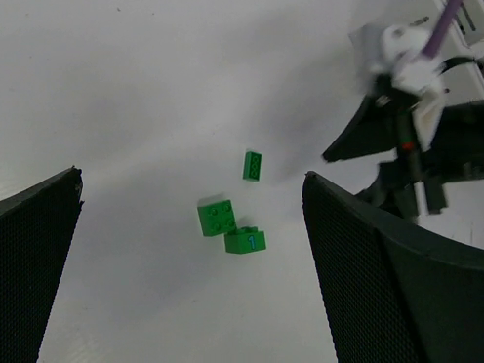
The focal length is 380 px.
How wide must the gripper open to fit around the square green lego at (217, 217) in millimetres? Roughly 36 millimetres.
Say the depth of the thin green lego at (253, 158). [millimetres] Maybe 436 millimetres.
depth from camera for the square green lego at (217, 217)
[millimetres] 392 millimetres.
